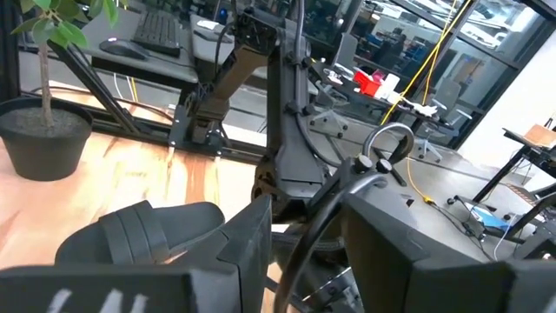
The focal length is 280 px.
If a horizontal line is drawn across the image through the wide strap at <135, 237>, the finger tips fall above it.
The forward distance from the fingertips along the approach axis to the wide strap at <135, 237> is 0.218 meters.
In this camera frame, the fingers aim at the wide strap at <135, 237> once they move down.
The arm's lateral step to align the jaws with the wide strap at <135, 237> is 0.211 meters to the left.
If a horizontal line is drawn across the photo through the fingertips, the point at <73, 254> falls below it.
